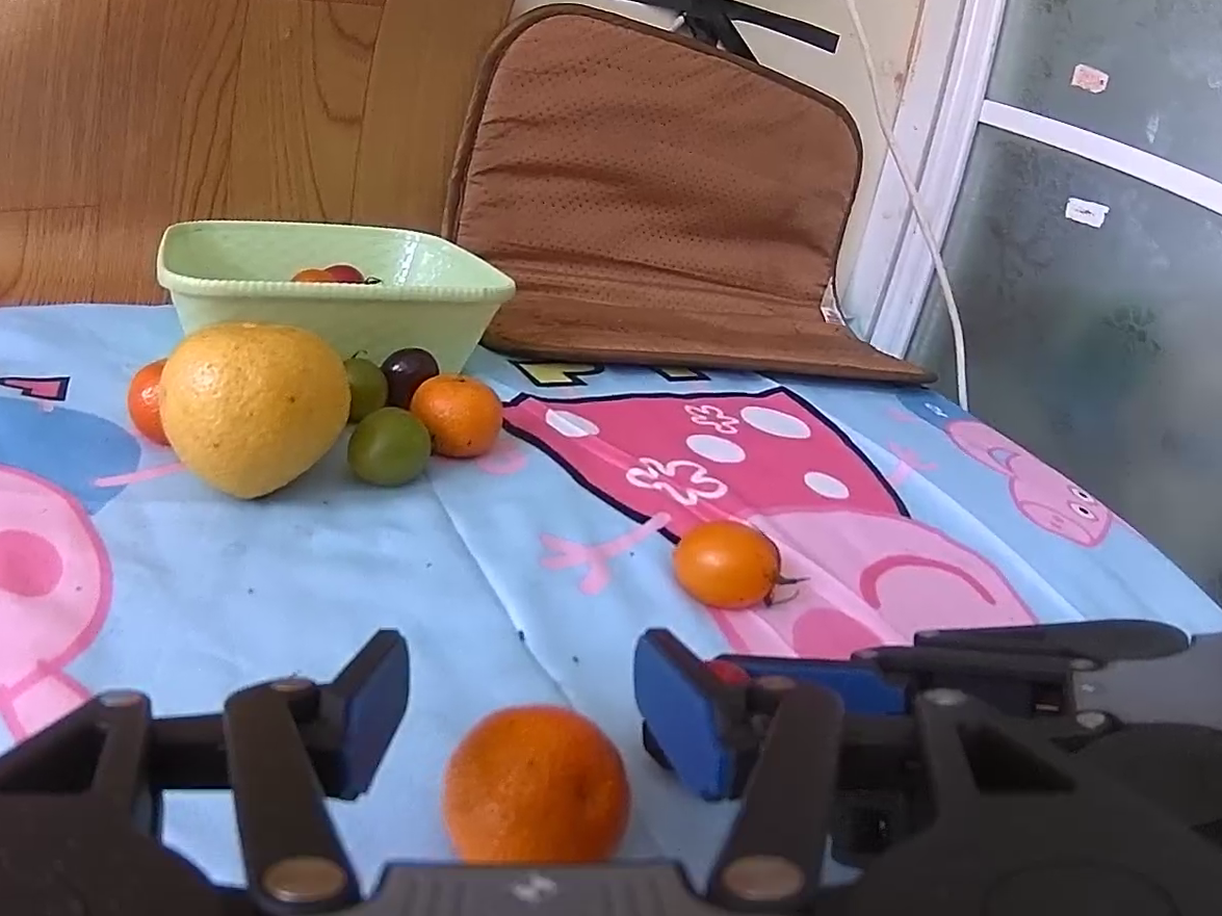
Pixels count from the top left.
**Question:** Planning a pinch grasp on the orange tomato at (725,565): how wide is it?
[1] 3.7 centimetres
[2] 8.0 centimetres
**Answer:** 1

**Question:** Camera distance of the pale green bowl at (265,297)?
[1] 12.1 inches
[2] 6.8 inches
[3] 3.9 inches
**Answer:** 1

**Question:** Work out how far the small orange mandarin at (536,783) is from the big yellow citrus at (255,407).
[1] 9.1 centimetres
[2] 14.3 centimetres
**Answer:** 2

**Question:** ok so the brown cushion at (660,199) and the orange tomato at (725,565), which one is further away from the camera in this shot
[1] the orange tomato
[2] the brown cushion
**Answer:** 2

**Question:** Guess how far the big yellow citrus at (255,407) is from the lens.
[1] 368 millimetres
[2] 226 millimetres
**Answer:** 2

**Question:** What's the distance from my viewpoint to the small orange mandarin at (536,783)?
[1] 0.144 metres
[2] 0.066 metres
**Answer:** 1

